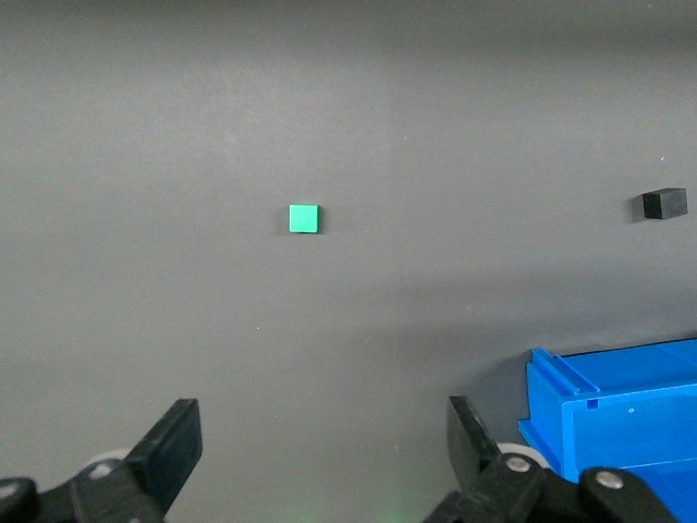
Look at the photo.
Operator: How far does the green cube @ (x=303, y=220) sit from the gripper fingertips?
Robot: 41.9 centimeters
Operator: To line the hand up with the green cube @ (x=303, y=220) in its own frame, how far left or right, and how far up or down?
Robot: 5.5 centimeters to the left, 8.7 centimeters up
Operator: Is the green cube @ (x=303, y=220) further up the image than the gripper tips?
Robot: yes
